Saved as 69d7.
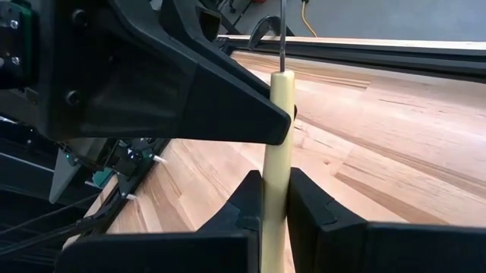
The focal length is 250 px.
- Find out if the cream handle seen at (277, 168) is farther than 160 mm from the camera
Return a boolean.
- false
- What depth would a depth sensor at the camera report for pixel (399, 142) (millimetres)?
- around 241 mm
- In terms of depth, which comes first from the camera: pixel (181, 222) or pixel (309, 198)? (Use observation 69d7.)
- pixel (309, 198)
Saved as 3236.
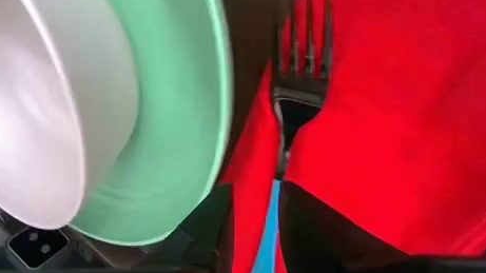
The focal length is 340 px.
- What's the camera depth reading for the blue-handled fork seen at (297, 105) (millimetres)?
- around 163 mm
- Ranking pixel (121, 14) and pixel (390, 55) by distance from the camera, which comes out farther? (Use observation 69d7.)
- pixel (390, 55)
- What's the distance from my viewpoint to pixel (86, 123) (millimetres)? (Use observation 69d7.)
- around 85 mm
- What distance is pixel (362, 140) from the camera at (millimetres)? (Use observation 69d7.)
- around 268 mm
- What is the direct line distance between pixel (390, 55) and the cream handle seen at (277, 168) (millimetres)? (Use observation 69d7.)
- around 260 mm
